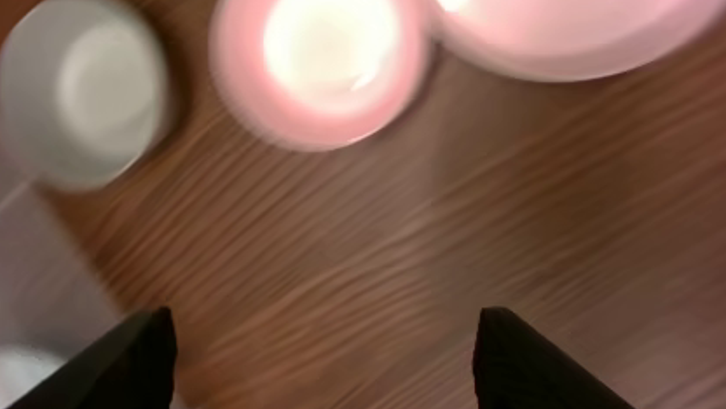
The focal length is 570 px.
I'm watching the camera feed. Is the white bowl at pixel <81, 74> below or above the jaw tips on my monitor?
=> above
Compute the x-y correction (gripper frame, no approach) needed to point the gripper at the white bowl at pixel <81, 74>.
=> 0.168 m left; 0.058 m down
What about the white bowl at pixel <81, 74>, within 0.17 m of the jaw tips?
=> no
